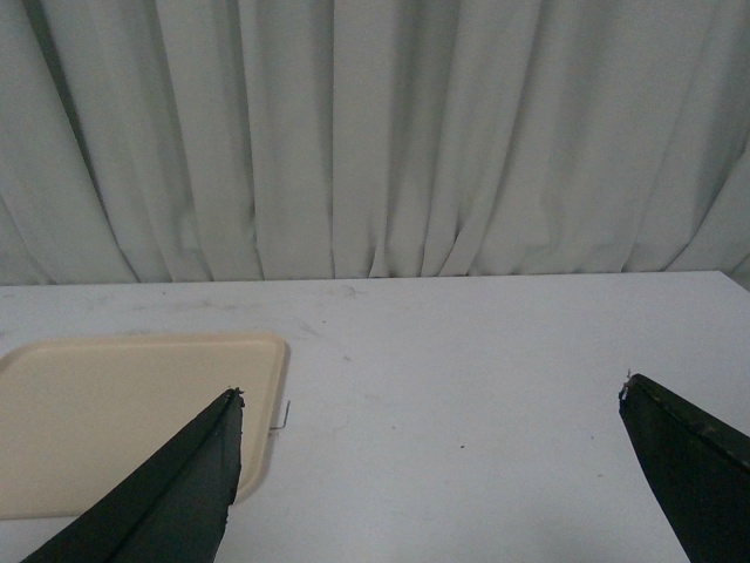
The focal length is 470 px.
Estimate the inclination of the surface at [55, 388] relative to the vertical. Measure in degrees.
89

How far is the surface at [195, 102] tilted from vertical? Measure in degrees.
6

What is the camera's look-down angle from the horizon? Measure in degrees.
30

